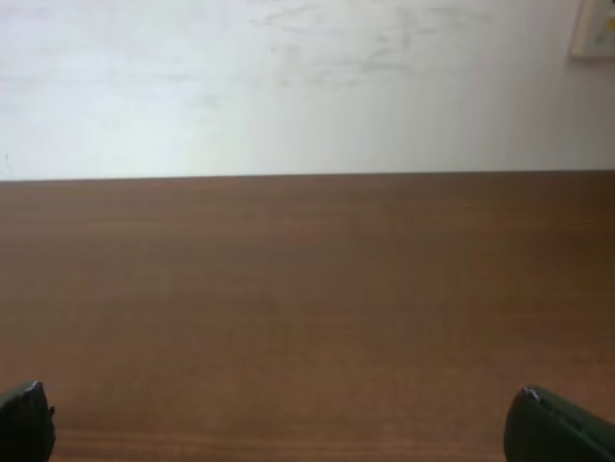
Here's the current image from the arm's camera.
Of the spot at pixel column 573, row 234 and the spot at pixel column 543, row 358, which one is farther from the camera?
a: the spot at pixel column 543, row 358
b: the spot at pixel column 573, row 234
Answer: b
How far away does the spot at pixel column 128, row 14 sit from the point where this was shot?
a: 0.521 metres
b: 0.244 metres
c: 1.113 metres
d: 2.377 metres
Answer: a
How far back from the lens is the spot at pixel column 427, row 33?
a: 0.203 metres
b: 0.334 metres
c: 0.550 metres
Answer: c
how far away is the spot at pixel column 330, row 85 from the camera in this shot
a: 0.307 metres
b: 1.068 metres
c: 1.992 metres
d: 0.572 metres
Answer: d
